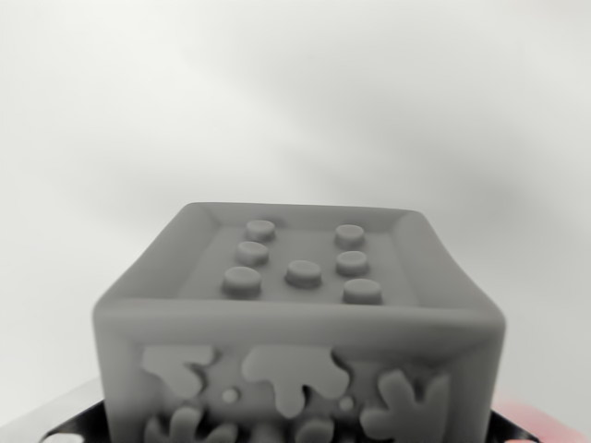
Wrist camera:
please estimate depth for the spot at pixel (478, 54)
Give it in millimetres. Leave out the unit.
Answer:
215
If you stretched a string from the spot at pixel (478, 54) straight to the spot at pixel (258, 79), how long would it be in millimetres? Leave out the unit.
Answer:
102
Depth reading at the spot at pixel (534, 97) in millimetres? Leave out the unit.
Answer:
220
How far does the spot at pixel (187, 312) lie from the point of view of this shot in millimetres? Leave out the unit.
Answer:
67
